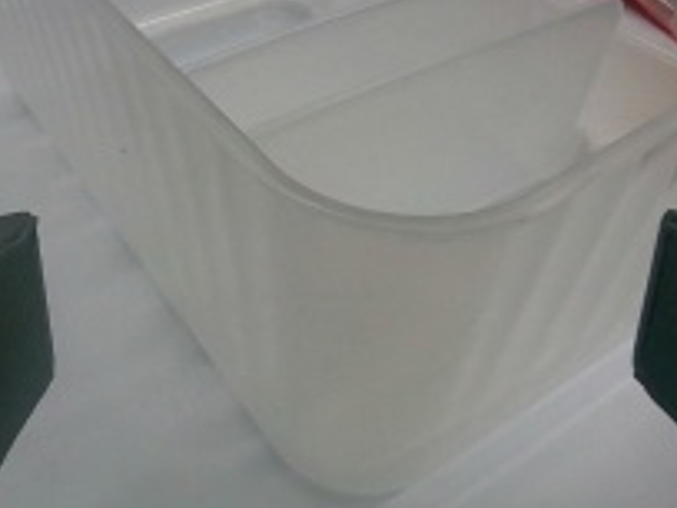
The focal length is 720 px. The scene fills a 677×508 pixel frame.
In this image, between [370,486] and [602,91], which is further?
[602,91]

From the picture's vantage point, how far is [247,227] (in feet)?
0.329

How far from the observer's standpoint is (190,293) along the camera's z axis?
0.157 metres

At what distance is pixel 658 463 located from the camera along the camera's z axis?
0.166m

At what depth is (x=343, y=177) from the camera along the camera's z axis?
0.554 feet

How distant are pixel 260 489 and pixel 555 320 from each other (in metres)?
0.073

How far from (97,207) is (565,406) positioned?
0.144 meters

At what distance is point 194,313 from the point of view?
16.5 centimetres

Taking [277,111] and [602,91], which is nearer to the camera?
[277,111]

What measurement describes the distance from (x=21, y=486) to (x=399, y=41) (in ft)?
0.459

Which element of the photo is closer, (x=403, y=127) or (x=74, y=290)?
(x=403, y=127)

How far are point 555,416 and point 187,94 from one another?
12.0 centimetres

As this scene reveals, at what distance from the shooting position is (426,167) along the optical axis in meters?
0.188

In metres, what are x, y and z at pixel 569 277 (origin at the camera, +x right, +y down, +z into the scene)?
(0.037, 0.004, 0.118)

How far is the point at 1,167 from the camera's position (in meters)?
0.232

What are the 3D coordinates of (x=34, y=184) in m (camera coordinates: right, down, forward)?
(-0.098, -0.022, 0.226)

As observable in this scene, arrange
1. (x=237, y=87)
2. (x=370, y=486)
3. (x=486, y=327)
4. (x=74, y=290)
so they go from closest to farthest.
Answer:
(x=486, y=327)
(x=370, y=486)
(x=237, y=87)
(x=74, y=290)

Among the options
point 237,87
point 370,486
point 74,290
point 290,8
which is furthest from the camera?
point 290,8

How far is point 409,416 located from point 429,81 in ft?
0.266

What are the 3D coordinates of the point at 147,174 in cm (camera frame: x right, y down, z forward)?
(-3.9, -1.6, 14.4)

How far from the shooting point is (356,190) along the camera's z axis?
175 millimetres

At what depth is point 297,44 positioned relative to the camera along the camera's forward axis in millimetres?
172

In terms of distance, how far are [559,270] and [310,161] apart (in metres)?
0.066
